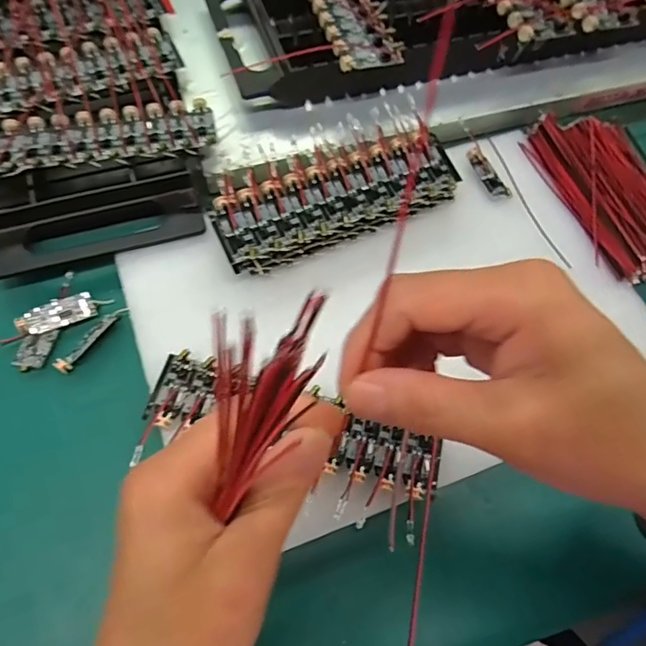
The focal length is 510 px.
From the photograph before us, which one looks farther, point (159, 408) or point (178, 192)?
point (178, 192)

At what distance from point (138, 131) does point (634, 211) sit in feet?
1.142

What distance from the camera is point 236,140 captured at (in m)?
0.368

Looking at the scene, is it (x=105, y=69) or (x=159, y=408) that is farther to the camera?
(x=105, y=69)

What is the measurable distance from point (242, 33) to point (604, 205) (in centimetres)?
30.7

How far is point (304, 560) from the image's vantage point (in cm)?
26.5

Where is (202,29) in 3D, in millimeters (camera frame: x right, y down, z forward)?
(-99, -239, 418)

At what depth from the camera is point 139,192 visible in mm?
340

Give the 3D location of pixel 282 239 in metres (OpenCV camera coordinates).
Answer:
(-0.025, -0.052, 0.317)

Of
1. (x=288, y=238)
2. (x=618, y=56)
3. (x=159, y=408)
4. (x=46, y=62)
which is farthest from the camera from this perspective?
(x=618, y=56)

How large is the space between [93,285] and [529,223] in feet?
0.980

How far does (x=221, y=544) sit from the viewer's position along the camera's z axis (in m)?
0.146

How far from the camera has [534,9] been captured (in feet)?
1.299

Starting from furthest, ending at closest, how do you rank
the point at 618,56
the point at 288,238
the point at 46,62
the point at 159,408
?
the point at 618,56 > the point at 46,62 > the point at 288,238 > the point at 159,408

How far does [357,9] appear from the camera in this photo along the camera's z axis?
38.5 cm

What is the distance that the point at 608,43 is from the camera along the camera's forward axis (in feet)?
1.432

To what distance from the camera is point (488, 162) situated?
15.04 inches

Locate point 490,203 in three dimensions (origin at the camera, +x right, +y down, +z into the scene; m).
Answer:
(0.119, -0.085, 0.368)

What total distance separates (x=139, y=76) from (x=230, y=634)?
36.7cm

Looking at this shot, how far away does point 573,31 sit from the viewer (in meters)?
0.392

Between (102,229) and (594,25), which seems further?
(594,25)

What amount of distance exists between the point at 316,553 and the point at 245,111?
11.94 inches

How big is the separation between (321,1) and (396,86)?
8.2 cm
